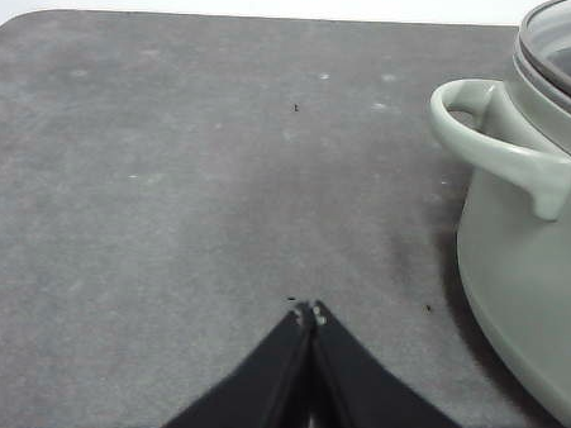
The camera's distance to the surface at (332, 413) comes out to 9 centimetres.
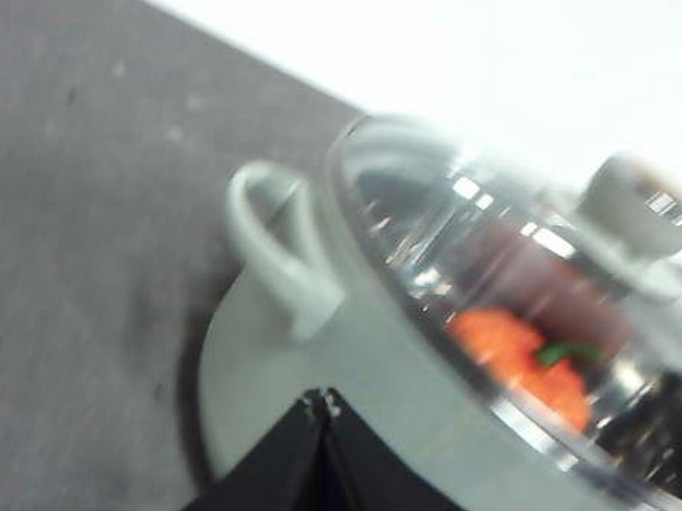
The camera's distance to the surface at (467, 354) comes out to 21 centimetres.
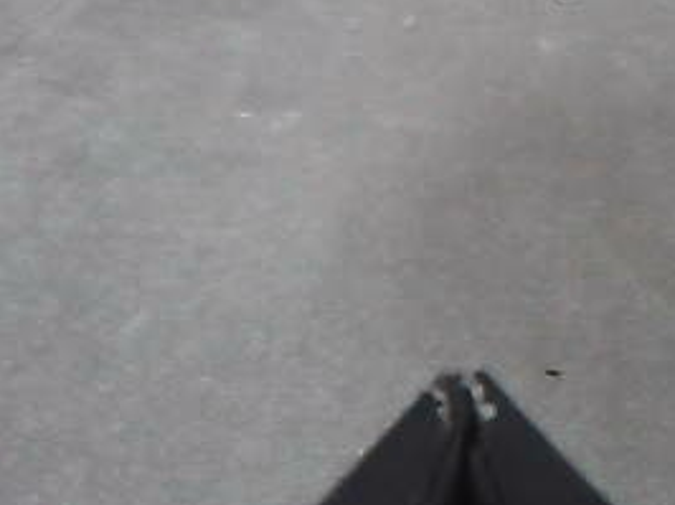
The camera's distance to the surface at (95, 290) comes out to 34 centimetres.
